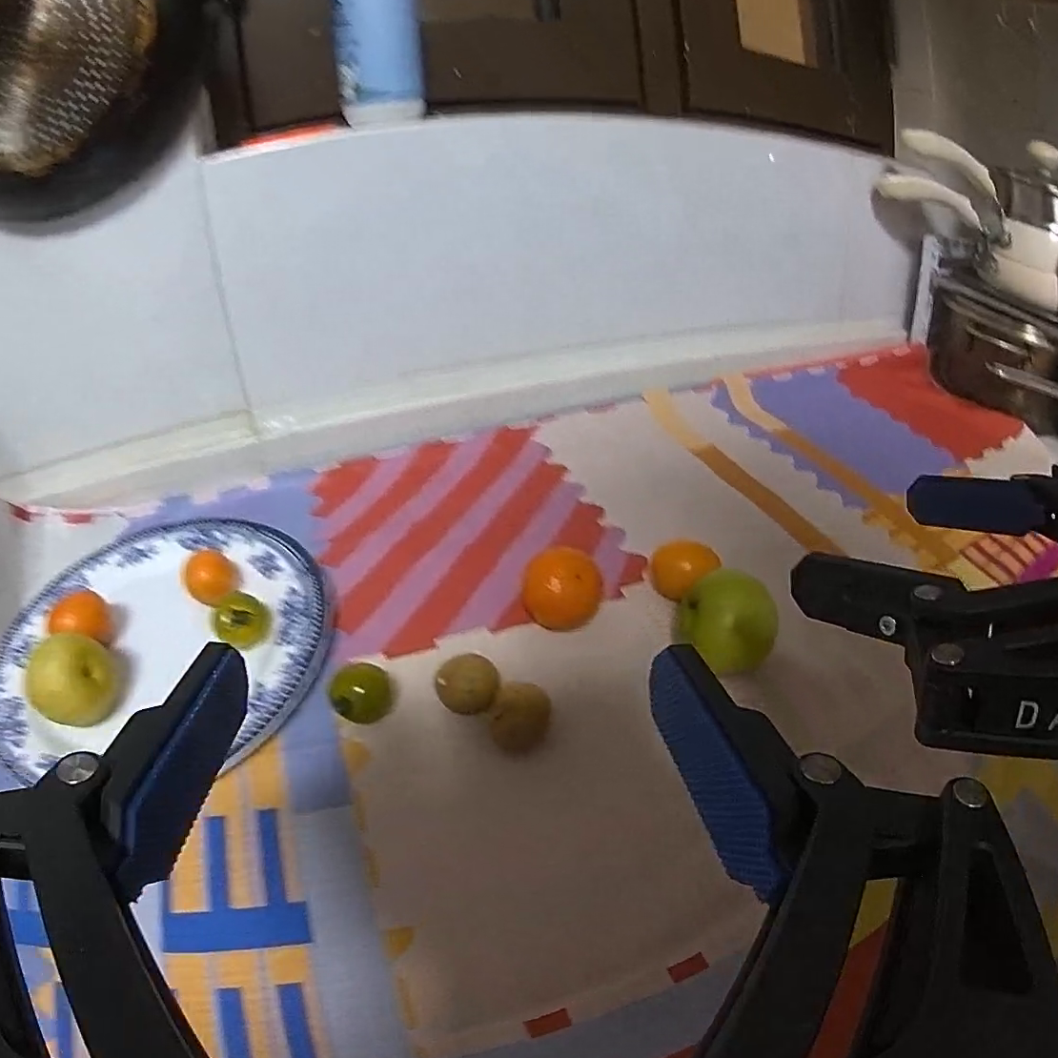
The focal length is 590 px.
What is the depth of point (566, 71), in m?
0.40
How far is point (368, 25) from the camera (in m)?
0.30
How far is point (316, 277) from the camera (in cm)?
37.9
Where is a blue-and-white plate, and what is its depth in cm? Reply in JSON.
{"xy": [160, 625], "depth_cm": 31.0}
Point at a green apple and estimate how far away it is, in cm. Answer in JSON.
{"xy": [727, 617], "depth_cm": 22.7}
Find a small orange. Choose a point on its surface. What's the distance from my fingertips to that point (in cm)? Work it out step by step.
Where the fingertips would meet: pixel (446, 645), depth ≈ 13.1 cm
Small orange: pixel (562, 582), depth ≈ 27.3 cm
Ahead = object depth − fingertip depth = 27.3 − 13.1 = 14.2 cm
Right of the fingertips ≈ 5.5 cm
Down from the fingertips ≈ 0.8 cm
Distance = √(ahead² + right² + down²) = √(14.2² + 5.5² + 0.8²) = 15.2 cm
